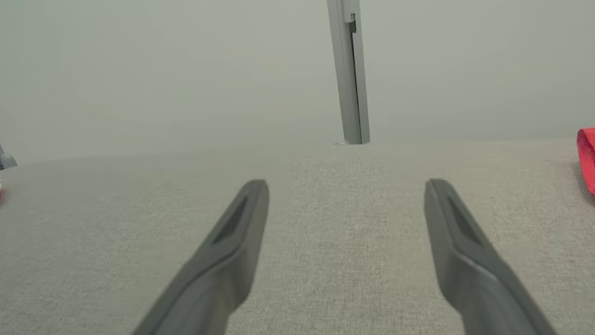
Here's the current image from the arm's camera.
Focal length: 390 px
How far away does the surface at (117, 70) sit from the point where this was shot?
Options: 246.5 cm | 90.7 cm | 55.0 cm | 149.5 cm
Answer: 90.7 cm
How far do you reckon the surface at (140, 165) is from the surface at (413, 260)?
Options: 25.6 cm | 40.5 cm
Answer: 40.5 cm
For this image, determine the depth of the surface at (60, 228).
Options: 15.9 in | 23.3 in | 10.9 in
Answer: 15.9 in
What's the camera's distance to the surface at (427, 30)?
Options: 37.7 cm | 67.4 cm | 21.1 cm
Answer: 67.4 cm
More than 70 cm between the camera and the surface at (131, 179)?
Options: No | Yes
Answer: No
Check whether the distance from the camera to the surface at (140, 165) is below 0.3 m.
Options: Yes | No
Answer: No
